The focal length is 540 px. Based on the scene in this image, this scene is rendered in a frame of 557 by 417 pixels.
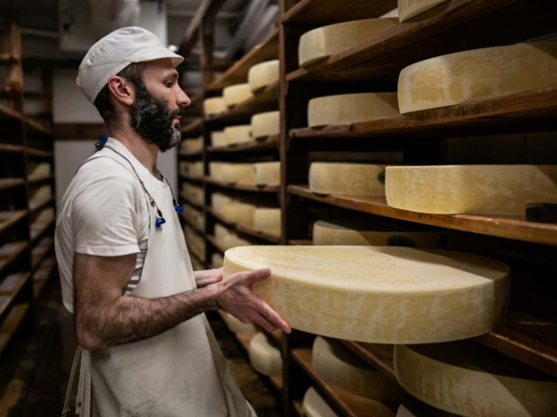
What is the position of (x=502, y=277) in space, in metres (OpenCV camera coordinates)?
(0.53, 0.17, 1.30)

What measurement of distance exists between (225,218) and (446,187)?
9.47ft

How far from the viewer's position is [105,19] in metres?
4.98

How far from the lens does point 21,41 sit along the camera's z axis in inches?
298

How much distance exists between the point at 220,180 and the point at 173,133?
2807mm

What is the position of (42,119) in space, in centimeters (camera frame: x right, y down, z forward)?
(-341, -129, 778)

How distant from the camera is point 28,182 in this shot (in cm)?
543

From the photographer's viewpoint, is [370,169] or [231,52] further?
[231,52]

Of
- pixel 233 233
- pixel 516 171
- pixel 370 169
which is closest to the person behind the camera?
pixel 516 171

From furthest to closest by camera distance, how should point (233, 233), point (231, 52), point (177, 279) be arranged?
point (231, 52), point (233, 233), point (177, 279)

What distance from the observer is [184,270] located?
1617 millimetres

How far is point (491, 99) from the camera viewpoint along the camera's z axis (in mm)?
1221

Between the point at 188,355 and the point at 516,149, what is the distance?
4.93ft

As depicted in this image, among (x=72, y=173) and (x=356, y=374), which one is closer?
(x=356, y=374)

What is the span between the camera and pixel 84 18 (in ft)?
18.5

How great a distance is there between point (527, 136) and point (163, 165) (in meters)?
6.81

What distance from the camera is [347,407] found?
6.75ft

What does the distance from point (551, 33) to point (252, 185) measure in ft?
7.29

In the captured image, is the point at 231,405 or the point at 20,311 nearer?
the point at 231,405

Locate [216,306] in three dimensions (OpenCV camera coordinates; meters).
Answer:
(-0.16, 0.26, 1.43)

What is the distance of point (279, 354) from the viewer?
3.18 meters

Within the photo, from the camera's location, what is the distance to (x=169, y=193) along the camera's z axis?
1.68 m

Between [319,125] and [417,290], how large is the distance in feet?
4.00
